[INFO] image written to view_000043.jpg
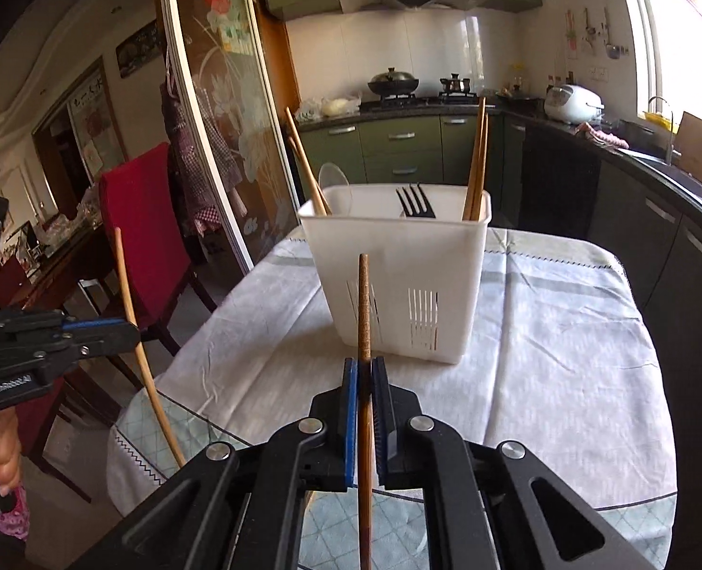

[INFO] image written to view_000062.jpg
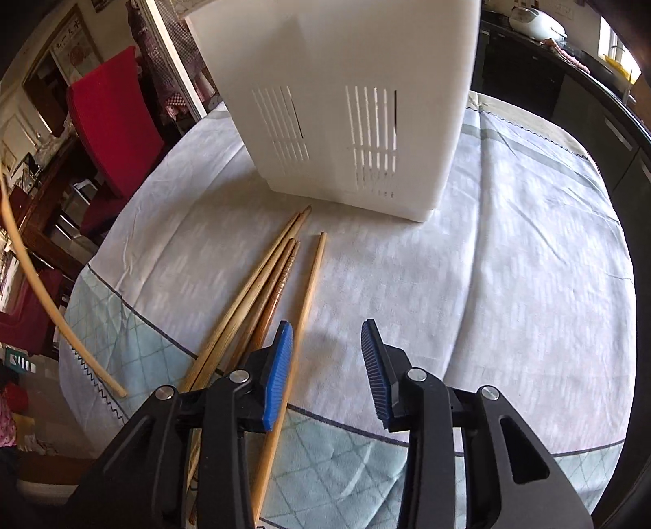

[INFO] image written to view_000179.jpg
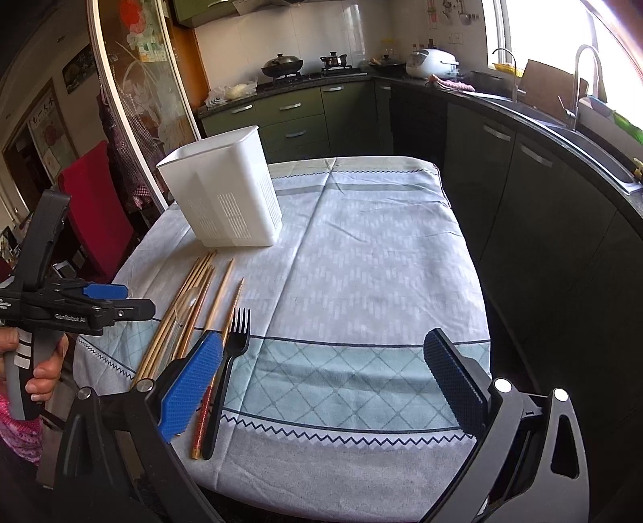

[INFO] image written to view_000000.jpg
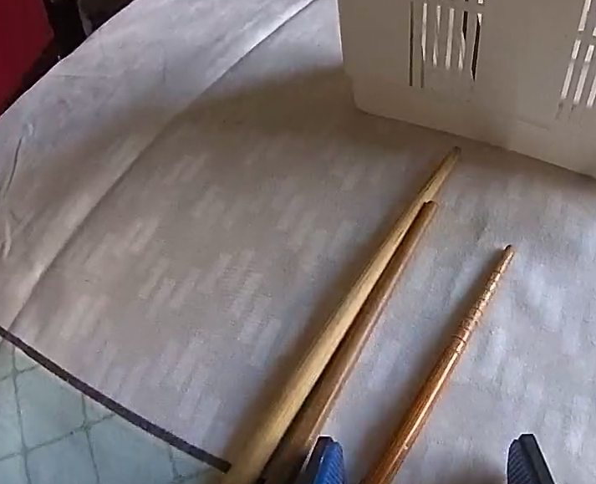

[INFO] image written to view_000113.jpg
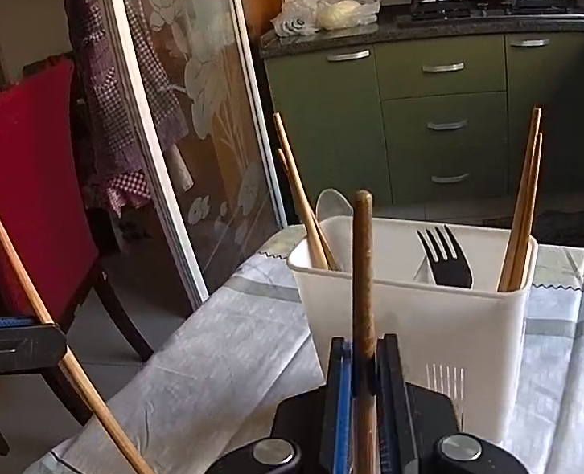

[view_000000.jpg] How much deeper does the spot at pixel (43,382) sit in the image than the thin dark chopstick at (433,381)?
~2.6cm

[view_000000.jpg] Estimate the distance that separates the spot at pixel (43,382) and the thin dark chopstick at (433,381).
~12.8cm

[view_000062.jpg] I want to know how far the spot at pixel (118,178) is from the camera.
~67.6cm

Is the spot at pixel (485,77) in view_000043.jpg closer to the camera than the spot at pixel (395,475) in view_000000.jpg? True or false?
false

